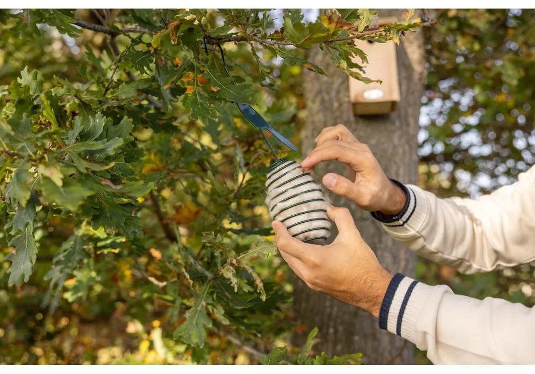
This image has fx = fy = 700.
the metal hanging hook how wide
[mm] 19 mm.
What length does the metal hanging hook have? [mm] 225 mm.
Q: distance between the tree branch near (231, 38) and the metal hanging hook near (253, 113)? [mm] 121 mm.
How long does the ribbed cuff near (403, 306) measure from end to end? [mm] 89 mm.
